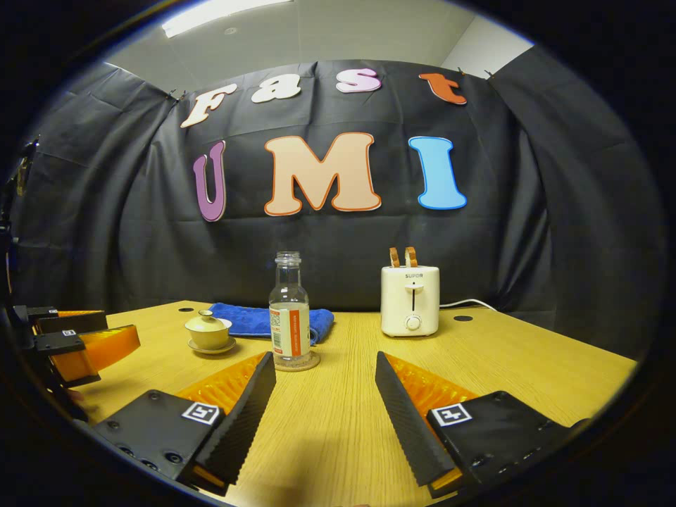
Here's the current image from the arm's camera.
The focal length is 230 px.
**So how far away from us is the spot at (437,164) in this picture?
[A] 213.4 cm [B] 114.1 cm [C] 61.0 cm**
C

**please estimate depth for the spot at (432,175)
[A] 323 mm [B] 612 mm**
B

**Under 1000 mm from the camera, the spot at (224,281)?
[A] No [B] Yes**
B

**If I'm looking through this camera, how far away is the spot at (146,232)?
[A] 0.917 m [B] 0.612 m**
B

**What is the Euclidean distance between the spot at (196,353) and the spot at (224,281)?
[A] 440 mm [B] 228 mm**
A

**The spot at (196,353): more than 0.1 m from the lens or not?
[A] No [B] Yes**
B

